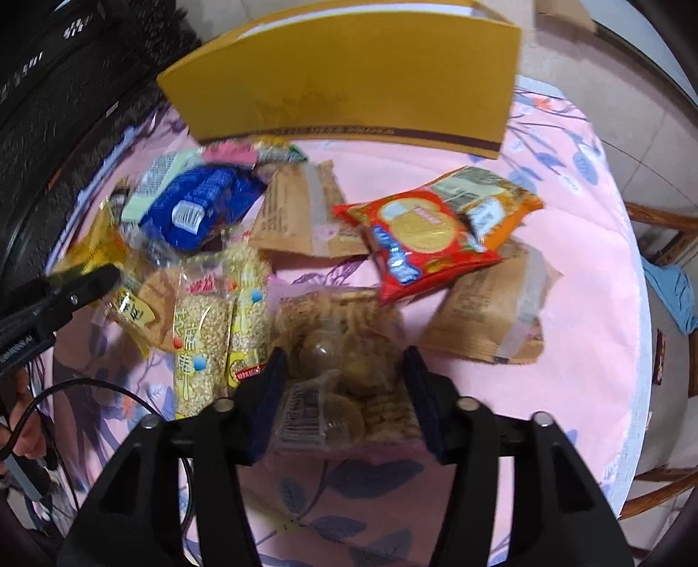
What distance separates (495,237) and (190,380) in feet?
0.576

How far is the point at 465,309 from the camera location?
0.349ft

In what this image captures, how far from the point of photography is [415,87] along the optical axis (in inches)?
5.78

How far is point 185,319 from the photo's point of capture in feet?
0.397

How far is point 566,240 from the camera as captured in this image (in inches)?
5.52

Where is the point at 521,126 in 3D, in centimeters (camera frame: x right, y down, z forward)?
(18.0, -16.4, 19.6)

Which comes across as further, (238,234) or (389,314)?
(238,234)

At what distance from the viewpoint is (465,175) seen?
0.164 meters

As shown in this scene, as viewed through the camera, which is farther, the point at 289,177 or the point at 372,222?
the point at 289,177

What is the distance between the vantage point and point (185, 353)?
0.117 meters

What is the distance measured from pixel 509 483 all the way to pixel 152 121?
0.777 m

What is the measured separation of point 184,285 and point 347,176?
0.457ft

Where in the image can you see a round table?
(588, 271)

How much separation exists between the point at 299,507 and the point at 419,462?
0.228 ft

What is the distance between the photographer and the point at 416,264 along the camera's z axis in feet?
0.376

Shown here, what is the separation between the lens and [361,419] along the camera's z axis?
93mm

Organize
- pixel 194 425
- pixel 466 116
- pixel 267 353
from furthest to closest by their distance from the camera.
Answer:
pixel 466 116 > pixel 267 353 > pixel 194 425

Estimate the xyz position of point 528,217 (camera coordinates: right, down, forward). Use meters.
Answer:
(0.128, -0.048, 0.153)

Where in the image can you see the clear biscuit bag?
[344,362]
